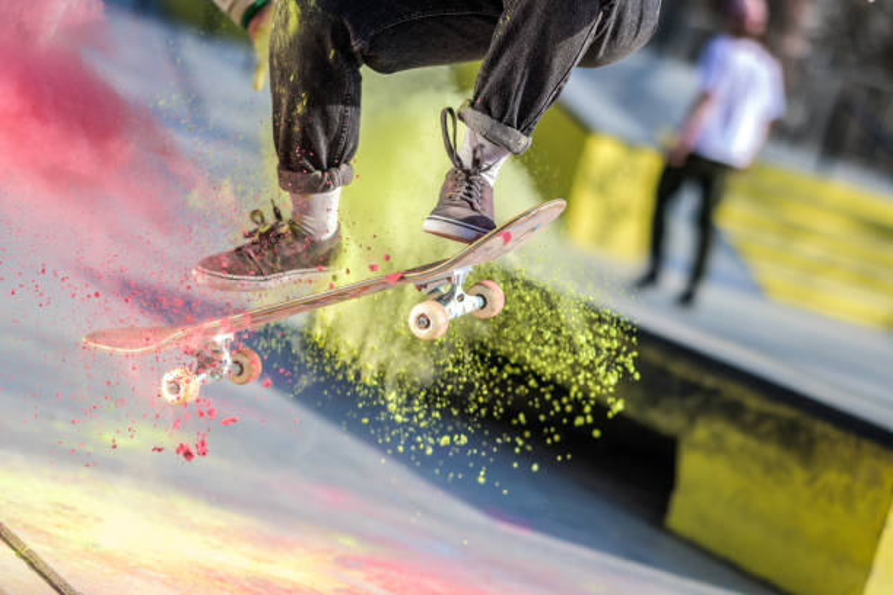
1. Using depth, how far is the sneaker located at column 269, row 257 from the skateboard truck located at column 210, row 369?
Around 0.22 m
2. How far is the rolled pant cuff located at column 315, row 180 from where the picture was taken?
Around 2.02 m
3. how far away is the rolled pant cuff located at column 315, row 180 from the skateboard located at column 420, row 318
Around 0.27 m
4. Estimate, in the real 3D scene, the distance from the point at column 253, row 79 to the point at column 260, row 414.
Around 0.58 m
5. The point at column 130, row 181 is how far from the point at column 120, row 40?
Around 0.25 m
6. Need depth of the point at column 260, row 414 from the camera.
Around 2.22 m
